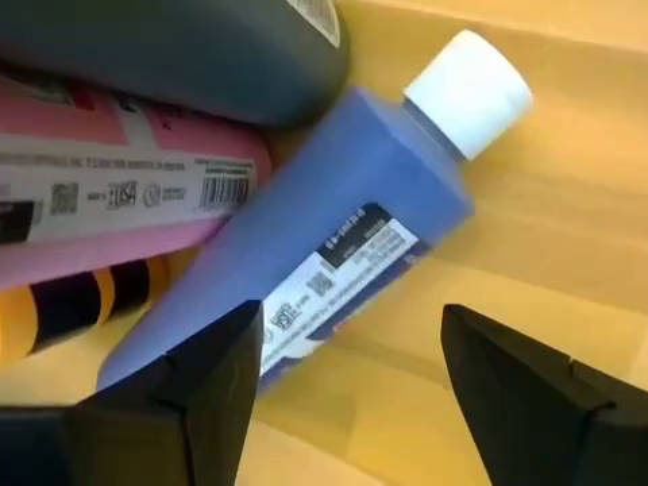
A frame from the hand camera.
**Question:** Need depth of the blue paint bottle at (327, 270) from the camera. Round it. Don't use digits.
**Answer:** eleven centimetres

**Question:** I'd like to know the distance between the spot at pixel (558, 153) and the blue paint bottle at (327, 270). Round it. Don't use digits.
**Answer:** eight centimetres

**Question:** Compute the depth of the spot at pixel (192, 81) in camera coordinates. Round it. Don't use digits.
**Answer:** ten centimetres

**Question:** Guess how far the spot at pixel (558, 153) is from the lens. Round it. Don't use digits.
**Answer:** fourteen centimetres

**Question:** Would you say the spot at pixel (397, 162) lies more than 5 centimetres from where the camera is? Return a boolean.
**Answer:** true

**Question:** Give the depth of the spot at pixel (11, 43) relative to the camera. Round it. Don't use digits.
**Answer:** seven centimetres

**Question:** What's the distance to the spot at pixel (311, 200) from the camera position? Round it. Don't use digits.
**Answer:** eleven centimetres

